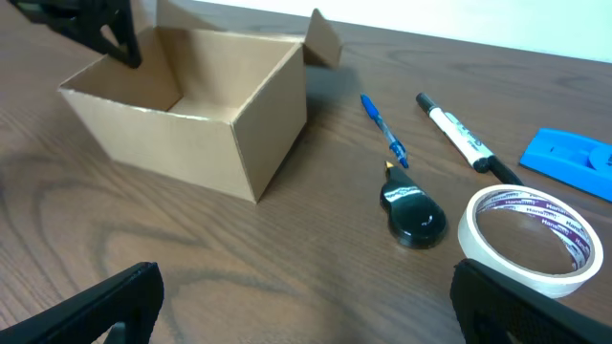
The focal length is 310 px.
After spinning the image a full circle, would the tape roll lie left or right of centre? right
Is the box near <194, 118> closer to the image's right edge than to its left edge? no
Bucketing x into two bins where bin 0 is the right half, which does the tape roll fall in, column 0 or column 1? column 0
